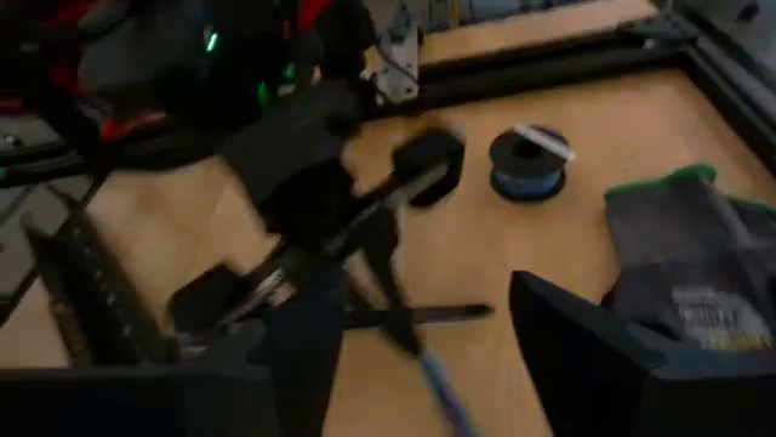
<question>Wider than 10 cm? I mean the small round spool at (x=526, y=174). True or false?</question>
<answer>False.</answer>
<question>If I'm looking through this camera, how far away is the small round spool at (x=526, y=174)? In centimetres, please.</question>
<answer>32.8 cm from the camera.</answer>
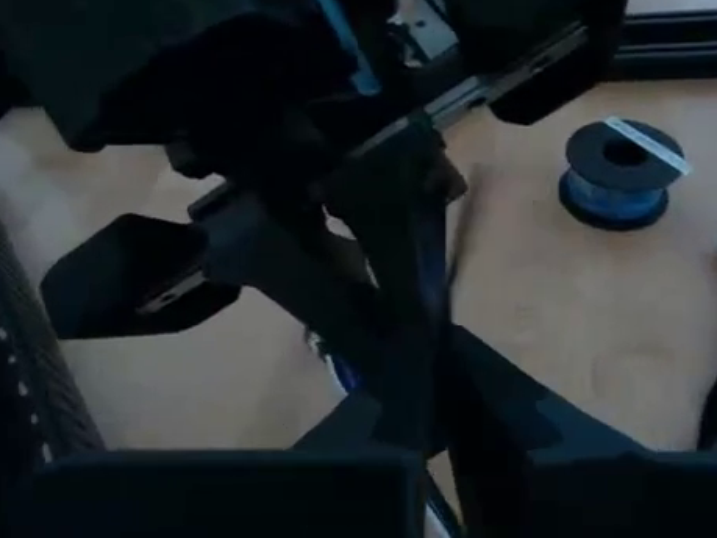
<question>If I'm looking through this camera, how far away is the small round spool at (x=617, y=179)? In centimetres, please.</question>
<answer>29.3 cm from the camera.</answer>
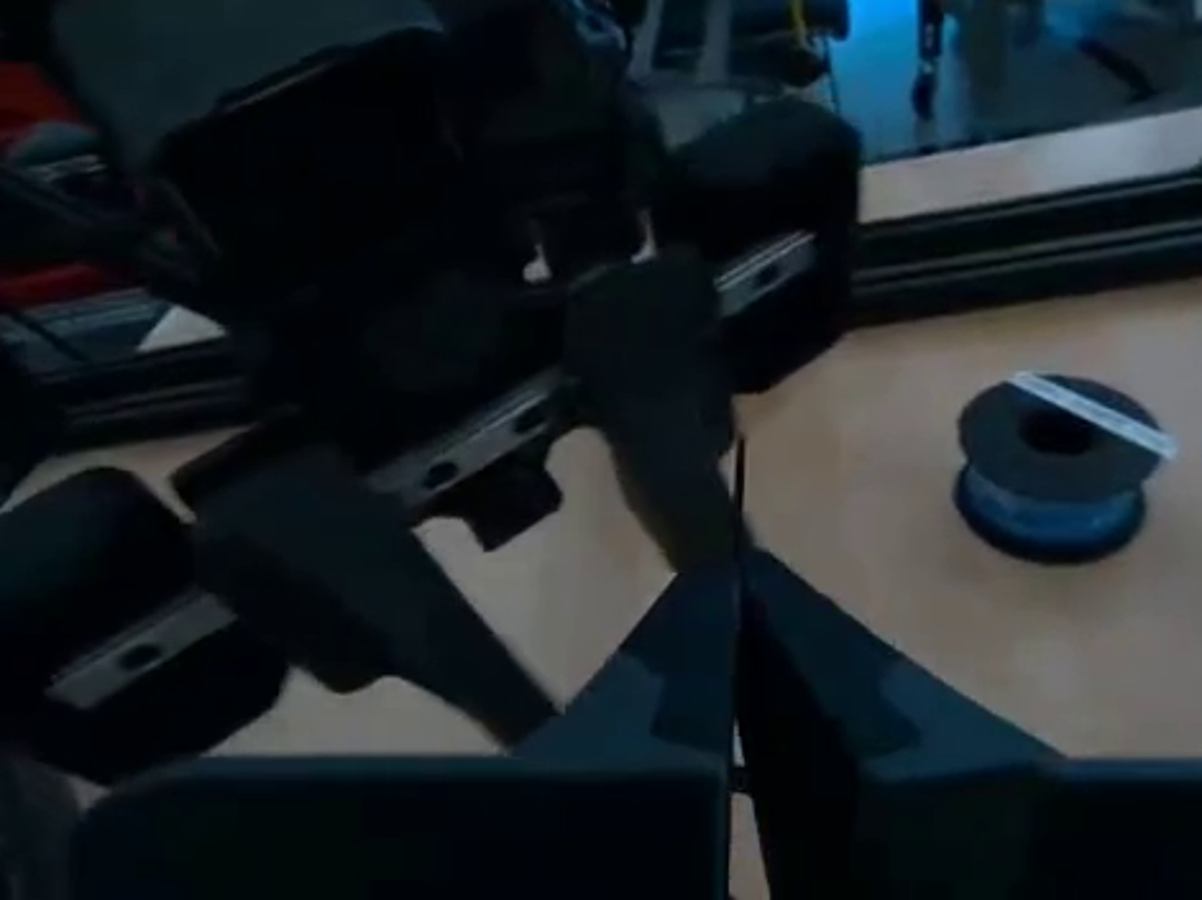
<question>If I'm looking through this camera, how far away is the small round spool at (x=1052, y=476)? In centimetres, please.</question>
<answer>28.5 cm from the camera.</answer>
